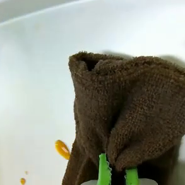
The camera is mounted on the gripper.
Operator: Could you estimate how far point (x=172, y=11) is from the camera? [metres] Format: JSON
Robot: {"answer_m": 0.14}
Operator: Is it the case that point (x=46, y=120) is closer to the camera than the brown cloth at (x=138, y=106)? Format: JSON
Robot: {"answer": false}
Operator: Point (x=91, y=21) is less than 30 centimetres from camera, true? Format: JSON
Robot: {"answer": true}
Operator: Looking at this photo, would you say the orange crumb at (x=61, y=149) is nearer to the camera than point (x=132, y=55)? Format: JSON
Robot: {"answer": false}
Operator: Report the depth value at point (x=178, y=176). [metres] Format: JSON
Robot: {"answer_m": 0.14}
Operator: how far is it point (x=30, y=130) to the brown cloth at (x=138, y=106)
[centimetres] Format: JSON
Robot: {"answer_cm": 12}
